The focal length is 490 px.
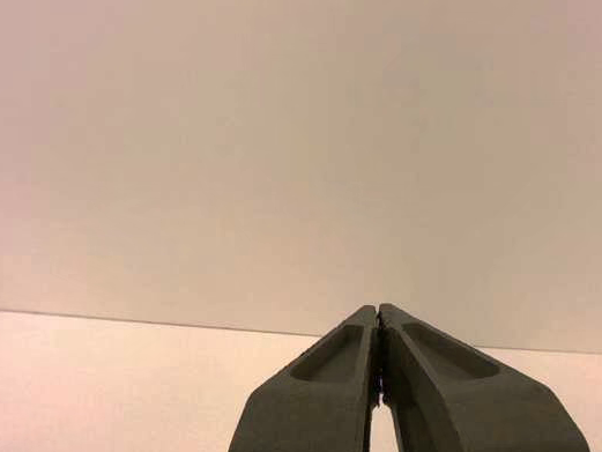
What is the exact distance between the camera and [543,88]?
18.29 inches

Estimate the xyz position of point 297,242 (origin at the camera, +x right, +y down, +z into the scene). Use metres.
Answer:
(-0.003, 0.020, 0.601)

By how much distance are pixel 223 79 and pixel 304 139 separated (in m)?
0.10

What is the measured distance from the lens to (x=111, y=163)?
61.0cm

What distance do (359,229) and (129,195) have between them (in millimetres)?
284

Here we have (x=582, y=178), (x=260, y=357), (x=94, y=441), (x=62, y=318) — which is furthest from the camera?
(x=62, y=318)

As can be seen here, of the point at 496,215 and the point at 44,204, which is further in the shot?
the point at 44,204

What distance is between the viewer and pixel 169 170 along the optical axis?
596 millimetres

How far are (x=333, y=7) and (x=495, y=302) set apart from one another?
1.250 feet

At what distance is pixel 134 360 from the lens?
0.65m

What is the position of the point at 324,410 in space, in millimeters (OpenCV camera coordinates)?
(4, 29, 77)

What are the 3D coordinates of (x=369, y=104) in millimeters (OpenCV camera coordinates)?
(71, -126, 507)

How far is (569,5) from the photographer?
16.93 inches

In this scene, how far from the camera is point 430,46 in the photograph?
0.47 m

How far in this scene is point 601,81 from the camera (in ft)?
1.48

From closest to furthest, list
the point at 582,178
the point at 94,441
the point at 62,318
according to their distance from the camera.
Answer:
1. the point at 582,178
2. the point at 94,441
3. the point at 62,318

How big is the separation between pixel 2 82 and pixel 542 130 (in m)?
0.60

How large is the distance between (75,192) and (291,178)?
280mm

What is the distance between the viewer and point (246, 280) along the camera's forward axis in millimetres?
645

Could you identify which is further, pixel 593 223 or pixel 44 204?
pixel 44 204

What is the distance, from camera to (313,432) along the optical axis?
7.2 cm

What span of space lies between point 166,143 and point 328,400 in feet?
1.76

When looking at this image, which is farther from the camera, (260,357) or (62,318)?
(62,318)
